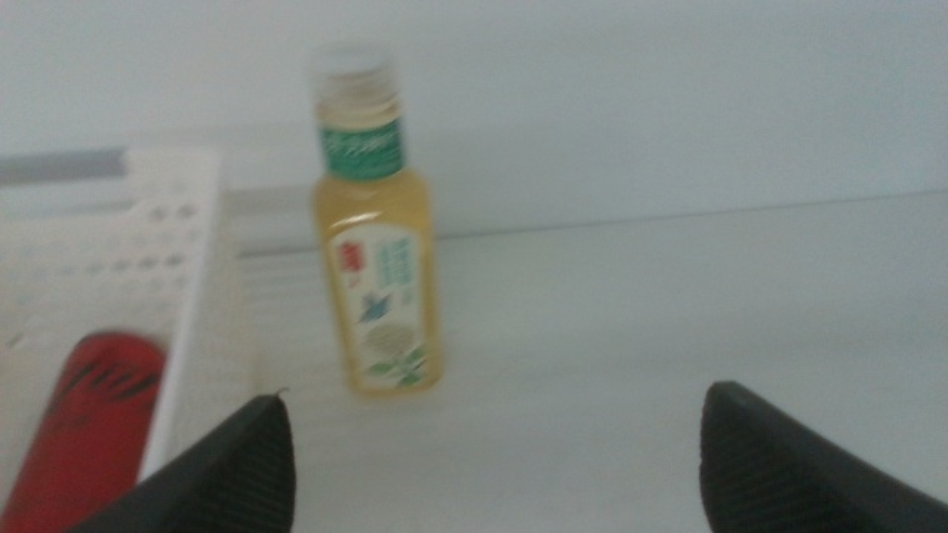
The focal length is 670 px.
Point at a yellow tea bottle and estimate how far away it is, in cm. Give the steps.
Pixel: (375, 253)
Opposite edges: (318, 231), (432, 212)
Apparent size = √((432 − 318)² + (231 − 212)²) = 116 px
Physical size ≈ 5.6 cm
Distance = focal length × physical size ÷ apparent size = 670 × 5.6 ÷ 116 = 32.3 cm
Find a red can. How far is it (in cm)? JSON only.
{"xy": [89, 430], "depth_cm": 30.7}
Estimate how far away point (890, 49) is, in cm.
50.2
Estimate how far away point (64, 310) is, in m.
0.405
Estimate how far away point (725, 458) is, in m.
0.108
